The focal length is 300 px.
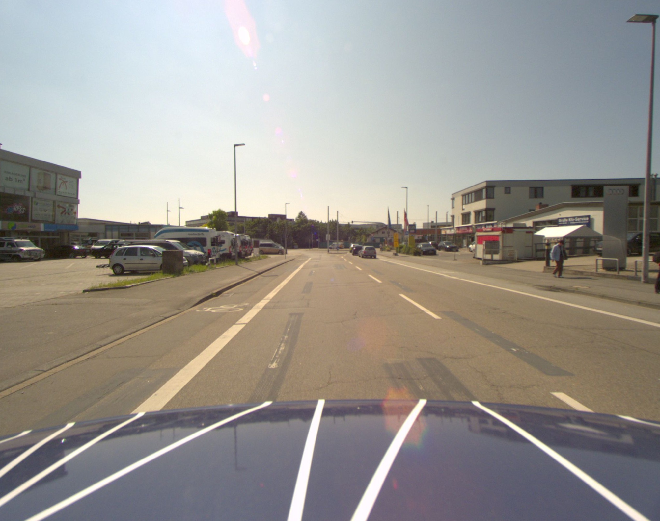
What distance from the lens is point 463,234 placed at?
55903mm

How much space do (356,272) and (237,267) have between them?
910cm

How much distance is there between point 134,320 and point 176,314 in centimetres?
106

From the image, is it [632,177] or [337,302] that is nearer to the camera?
[337,302]

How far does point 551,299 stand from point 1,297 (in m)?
18.5

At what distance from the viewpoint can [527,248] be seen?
23.6m

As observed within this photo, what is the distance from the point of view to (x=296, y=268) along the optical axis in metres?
21.8

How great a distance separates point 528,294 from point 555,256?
482 cm

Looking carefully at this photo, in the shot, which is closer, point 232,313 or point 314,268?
point 232,313

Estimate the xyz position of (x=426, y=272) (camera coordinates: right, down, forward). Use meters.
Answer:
(5.78, 0.67, 18.25)

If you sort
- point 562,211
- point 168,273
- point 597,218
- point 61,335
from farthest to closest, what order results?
point 562,211 → point 597,218 → point 168,273 → point 61,335

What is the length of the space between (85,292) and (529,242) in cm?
2768

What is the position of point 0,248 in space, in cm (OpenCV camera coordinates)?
(-2946, -109, 2598)

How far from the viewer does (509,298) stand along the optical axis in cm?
919

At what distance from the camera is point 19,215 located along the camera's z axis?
30211 mm

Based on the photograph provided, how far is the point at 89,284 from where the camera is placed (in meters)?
13.2

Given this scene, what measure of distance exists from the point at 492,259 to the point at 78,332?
2336 centimetres

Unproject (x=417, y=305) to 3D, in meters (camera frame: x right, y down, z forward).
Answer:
(2.29, 1.18, 8.01)

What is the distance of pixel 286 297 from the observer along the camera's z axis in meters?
9.87

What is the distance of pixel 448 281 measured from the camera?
1361 centimetres

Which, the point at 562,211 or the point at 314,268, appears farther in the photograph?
the point at 562,211

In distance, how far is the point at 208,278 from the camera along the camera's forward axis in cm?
1437

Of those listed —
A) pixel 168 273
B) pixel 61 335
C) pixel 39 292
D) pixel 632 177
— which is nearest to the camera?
pixel 61 335
